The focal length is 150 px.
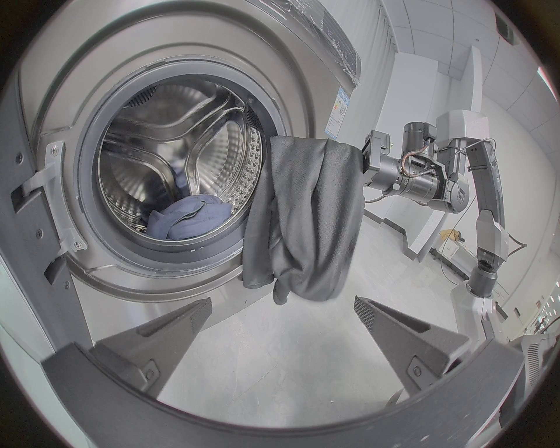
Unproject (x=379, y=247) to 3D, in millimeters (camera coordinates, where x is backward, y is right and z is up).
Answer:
(-1311, 979, -229)

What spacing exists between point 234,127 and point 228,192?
234 millimetres

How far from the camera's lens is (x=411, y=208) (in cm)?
184.7

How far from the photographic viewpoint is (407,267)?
1.103 m

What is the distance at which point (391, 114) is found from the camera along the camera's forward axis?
1.573 metres

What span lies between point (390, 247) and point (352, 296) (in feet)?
3.588

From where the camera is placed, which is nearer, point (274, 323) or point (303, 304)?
point (274, 323)

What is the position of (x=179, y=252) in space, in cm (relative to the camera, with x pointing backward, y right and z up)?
(-26.4, -19.9, -5.7)

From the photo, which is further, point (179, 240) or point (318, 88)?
point (179, 240)

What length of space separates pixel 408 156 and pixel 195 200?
475mm

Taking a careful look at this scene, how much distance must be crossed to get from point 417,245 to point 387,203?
2.944 feet

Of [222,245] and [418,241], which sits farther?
[418,241]

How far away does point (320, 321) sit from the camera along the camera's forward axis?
1.628ft

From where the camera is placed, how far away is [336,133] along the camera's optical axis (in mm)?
315

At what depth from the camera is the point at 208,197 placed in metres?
0.421

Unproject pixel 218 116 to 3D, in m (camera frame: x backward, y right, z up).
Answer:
(-0.378, -0.183, 0.323)

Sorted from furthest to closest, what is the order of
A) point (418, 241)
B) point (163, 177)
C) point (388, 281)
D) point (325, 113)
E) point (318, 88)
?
point (418, 241) > point (388, 281) > point (163, 177) > point (325, 113) > point (318, 88)

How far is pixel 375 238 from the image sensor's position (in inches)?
58.31

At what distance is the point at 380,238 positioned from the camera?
151.8 cm

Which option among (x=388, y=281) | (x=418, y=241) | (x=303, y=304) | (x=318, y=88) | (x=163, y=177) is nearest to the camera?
(x=318, y=88)

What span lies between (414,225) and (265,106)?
228.2 cm

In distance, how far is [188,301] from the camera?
27.0cm

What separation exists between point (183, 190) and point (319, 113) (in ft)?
1.410
